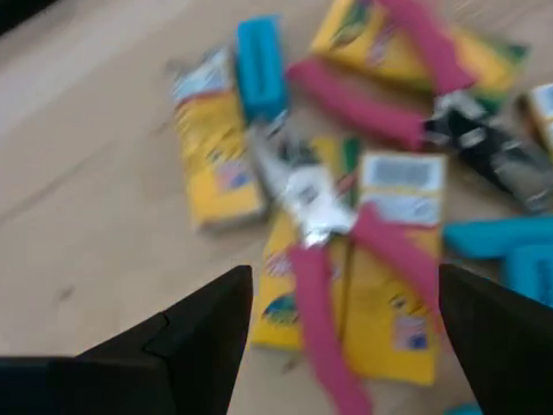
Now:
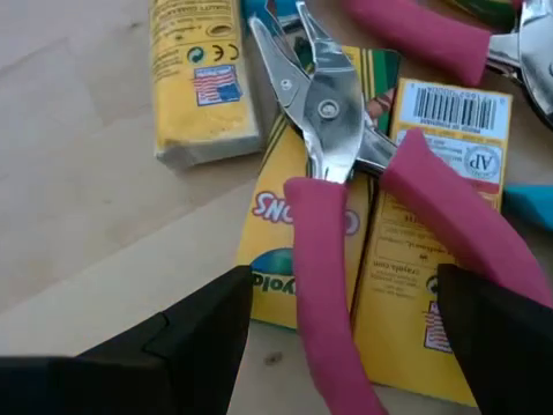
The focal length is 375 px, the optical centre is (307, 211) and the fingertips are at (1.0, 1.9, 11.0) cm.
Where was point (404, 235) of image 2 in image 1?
[375, 270]
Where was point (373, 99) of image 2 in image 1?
[343, 177]
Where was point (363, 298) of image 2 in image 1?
[349, 318]
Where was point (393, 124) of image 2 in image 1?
[357, 191]
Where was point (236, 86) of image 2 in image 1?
[244, 174]
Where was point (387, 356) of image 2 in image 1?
[368, 355]
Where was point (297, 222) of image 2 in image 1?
[296, 274]
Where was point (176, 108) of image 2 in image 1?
[204, 195]
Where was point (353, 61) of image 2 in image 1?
[324, 151]
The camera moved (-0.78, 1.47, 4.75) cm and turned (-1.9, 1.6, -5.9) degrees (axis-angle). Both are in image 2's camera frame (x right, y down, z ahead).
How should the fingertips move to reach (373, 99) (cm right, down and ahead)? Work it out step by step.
Match in image 1: (343, 177)
Lens distortion: small
With the camera's turn undone = (343, 177) rotated by (1.9, -1.6, 5.9) degrees = (337, 168)
Shift in y = 168 - 99 = 69 px
Pixels from centre = 168 - 211 = -43 px
Depth = (focal length * move down - pixels from centre * move ahead) / shift = (375 * 1.47 - (-43) * 4.75) / 69 = (551.25 - (-204.25)) / 69 = 755.5 / 69 = 10.9 cm
Right of the camera = (x - centre x) * depth / focal length = (373 - 307) * 10.9 / 375 = 1.9 cm
Down from the camera = (y - centre y) * depth / focal length = (99 - 211) * 10.9 / 375 = -3.3 cm
From the fingertips = (right, down, depth) - fingertips = (1.9, -3.3, 10.9) - (1.0, 1.9, 11.0) = (0.9, -5.2, -0.1) cm
Is that point where the fingertips would close? no
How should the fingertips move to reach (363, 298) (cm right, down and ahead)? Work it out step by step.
Match in image 1: (349, 318)
Lens distortion: small
With the camera's turn undone = (349, 318) rotated by (1.9, -1.6, 5.9) degrees = (328, 308)
Shift in x = 328 - 363 = -35 px
Pixels from centre = 328 - 307 = 21 px
Depth = (focal length * move right - pixels from centre * move ahead) / shift = (375 * (-0.78) - 21 * 4.75) / (-35) = (-292.5 - 99.75) / (-35) = -392.25 / (-35) = 11.2 cm
Right of the camera = (x - centre x) * depth / focal length = (363 - 307) * 11.2 / 375 = 1.7 cm
Down from the camera = (y - centre y) * depth / focal length = (298 - 211) * 11.2 / 375 = 2.6 cm
From the fingertips = (right, down, depth) - fingertips = (1.7, 2.6, 11.2) - (1.0, 1.9, 11.0) = (0.7, 0.7, 0.2) cm
Is that point where the fingertips would close? yes
